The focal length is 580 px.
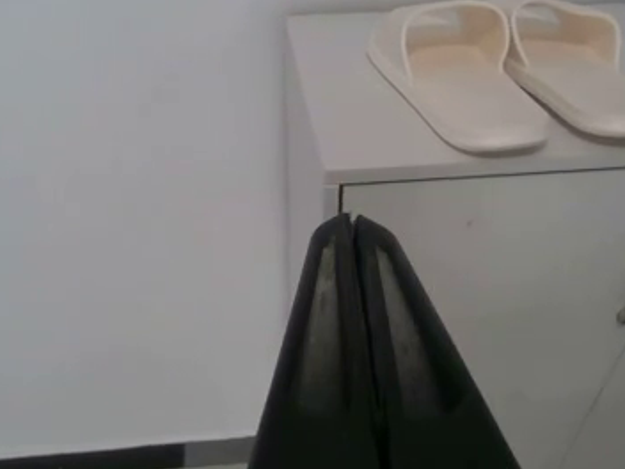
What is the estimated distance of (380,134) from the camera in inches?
13.23

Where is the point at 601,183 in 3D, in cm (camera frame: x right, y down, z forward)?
(17.2, -3.0, 34.7)

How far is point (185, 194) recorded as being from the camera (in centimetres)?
62.1

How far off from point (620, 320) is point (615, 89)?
170 mm

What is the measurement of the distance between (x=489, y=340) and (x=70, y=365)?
22.15 inches

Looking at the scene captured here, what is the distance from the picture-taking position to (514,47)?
1.251 ft

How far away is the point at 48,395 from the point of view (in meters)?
0.776

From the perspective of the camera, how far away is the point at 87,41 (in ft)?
1.706

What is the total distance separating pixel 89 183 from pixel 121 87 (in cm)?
11.2

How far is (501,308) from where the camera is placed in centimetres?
40.0

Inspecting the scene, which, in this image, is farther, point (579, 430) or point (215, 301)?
point (215, 301)

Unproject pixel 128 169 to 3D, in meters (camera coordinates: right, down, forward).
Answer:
(-0.190, -0.067, 0.597)

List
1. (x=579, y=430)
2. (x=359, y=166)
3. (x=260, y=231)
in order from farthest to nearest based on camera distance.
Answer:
(x=260, y=231) > (x=579, y=430) > (x=359, y=166)

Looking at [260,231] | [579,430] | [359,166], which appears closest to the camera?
[359,166]

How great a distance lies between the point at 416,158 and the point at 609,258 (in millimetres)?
168

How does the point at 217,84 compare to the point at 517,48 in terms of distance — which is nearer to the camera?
the point at 517,48

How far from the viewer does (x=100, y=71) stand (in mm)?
537

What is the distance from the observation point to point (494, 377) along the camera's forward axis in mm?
451

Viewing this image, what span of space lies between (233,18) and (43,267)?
0.352 metres

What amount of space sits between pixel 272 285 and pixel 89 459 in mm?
431

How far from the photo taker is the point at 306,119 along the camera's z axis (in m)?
0.374

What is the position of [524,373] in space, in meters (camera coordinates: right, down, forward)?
(0.168, 0.110, 0.455)

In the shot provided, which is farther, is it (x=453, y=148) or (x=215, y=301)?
(x=215, y=301)
